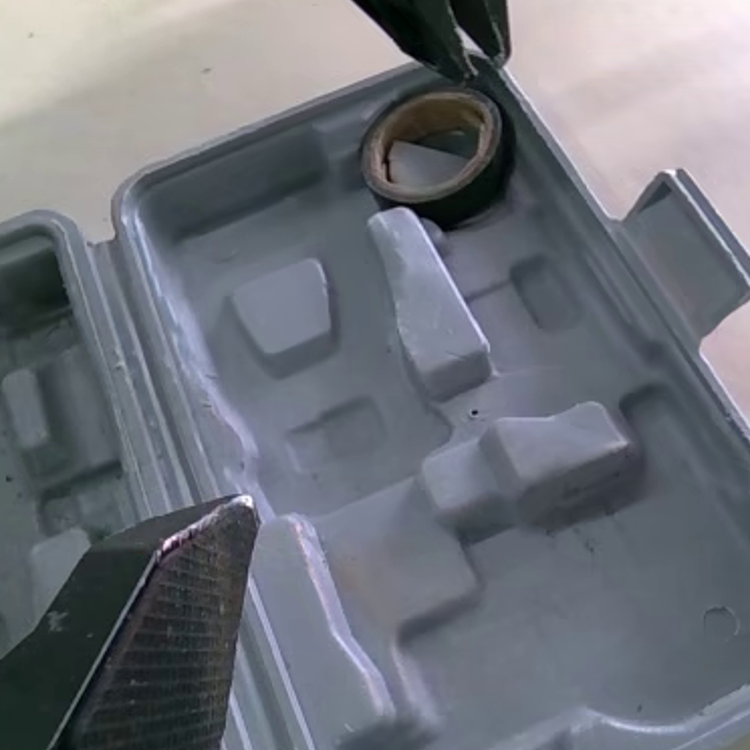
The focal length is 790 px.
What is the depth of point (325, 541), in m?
0.189
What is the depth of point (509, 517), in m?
0.189
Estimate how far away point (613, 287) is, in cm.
20.2
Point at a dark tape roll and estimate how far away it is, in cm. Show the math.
Pixel: (442, 109)
Edge pixels: (371, 125), (507, 177)
Apparent span = √((507 − 371)² + (177 − 125)²) = 146 px
True span ≈ 4.3 cm
Distance = focal length × true span ÷ apparent span = 790 × 4.3 ÷ 146 = 23.3 cm
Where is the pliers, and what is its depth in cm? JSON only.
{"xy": [424, 13], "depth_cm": 17.7}
